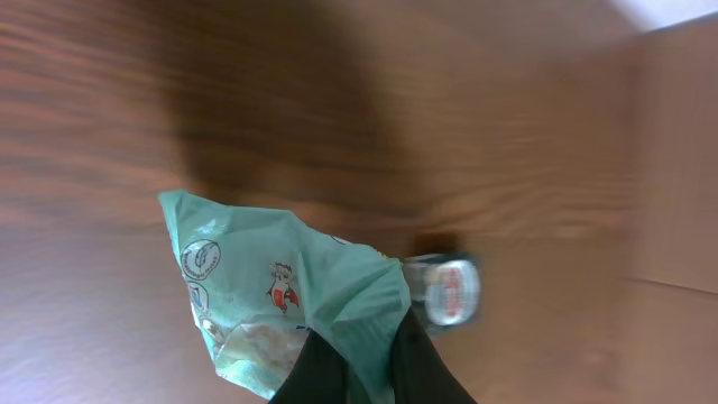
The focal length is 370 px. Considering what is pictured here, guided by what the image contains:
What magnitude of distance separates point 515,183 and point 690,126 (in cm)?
38.1

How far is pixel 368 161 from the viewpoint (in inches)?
10.75

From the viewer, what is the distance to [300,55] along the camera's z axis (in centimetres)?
23.7

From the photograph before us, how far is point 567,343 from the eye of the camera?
47.1 centimetres

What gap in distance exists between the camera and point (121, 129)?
0.608ft

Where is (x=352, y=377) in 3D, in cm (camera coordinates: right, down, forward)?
(-0.1, 3.4, 6.9)

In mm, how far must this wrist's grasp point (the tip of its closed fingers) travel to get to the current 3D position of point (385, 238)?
188

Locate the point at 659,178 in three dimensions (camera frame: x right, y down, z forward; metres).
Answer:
(0.478, -0.034, 0.568)

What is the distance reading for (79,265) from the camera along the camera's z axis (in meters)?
0.179

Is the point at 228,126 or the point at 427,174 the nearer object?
the point at 228,126

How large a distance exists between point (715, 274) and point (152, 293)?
0.695m

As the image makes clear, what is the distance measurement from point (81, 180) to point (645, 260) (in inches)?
28.53

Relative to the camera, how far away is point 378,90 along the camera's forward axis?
27.5 centimetres

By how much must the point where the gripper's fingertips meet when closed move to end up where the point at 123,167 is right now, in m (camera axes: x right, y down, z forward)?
(-0.120, -0.052, 0.092)

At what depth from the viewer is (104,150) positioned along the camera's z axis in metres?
0.182

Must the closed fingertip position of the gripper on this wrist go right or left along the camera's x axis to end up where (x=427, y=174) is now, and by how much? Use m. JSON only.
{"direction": "right", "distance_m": 0.062}

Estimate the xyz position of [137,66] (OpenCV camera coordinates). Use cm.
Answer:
(-11.4, -7.0, 18.8)

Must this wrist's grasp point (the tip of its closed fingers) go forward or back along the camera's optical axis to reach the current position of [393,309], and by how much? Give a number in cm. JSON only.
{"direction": "back", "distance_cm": 1.7}

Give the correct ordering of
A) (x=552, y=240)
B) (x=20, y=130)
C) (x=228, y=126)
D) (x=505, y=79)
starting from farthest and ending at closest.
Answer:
(x=552, y=240) → (x=505, y=79) → (x=228, y=126) → (x=20, y=130)

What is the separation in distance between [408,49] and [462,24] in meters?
0.078

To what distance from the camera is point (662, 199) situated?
0.563 meters

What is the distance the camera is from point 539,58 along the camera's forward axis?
407mm

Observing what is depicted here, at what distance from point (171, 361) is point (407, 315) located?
7.00 inches

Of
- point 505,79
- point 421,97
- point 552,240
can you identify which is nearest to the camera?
point 421,97

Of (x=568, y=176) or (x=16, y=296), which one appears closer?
(x=16, y=296)

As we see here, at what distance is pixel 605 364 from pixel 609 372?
0.028 meters

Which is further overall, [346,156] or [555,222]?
[555,222]
